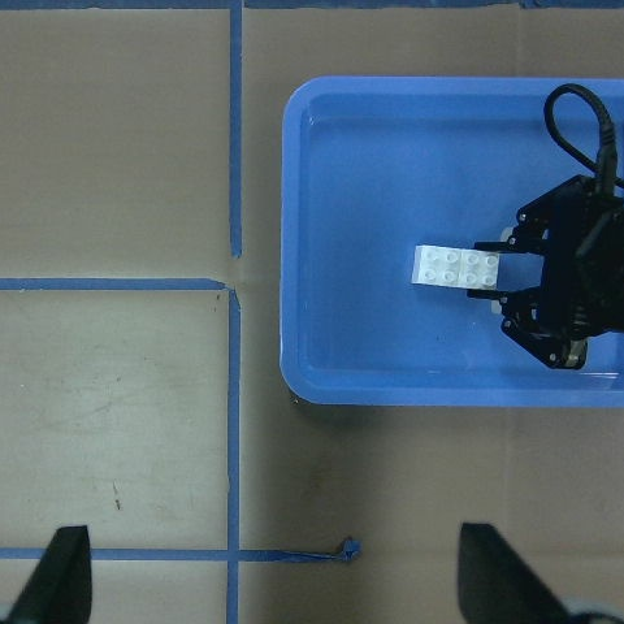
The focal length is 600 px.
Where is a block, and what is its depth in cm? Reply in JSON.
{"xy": [451, 267], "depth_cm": 50.1}
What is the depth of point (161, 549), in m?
0.539
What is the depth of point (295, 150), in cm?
48.7
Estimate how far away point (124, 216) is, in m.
0.526
